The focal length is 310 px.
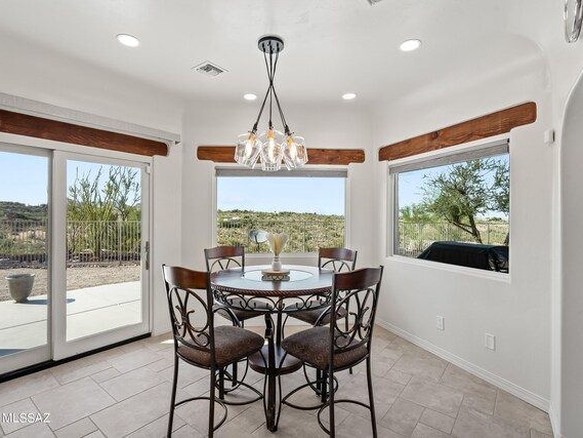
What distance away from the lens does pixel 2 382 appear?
8.05ft

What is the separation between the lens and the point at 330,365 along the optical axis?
5.71 ft

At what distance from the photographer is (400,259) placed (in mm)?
3570

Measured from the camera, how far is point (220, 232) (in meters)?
3.88

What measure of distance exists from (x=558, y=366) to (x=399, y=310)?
1.68 m

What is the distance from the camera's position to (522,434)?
196 centimetres

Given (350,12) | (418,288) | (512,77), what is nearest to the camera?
(350,12)

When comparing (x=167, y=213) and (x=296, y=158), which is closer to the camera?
(x=296, y=158)

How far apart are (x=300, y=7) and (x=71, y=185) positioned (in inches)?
99.2

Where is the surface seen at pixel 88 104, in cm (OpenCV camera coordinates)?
(-189, -107, 289)

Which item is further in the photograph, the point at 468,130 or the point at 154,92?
the point at 154,92

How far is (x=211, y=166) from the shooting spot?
147 inches

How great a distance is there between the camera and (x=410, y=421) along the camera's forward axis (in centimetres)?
207

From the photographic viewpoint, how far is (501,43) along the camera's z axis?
2359 millimetres

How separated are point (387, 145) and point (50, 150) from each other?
3.42 metres

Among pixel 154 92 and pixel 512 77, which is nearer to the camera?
pixel 512 77

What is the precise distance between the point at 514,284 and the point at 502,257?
0.86 feet

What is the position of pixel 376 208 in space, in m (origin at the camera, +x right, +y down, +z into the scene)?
(1.05, -0.13, 3.87)

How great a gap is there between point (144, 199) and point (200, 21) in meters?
1.97

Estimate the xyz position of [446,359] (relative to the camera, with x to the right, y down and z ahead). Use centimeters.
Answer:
(146, 132, 295)

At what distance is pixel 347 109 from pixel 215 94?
158cm

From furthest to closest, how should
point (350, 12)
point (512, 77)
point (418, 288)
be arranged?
1. point (418, 288)
2. point (512, 77)
3. point (350, 12)

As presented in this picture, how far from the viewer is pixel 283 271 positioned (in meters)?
2.58
